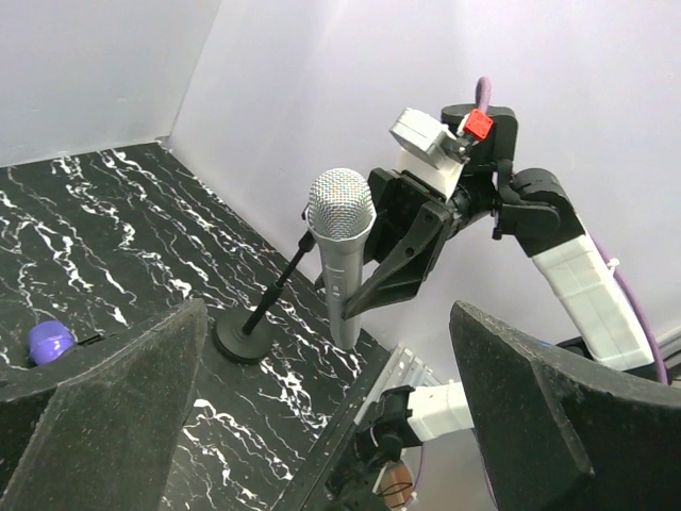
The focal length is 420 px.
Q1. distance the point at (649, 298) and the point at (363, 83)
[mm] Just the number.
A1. 613

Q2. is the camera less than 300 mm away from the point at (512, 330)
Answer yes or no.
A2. Yes

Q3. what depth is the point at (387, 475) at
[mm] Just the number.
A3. 693

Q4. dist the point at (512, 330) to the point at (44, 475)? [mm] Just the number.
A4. 105

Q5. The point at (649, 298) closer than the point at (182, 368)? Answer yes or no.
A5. No

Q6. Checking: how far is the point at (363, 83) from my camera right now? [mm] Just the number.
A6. 758

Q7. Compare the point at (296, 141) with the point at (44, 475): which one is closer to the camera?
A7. point at (44, 475)

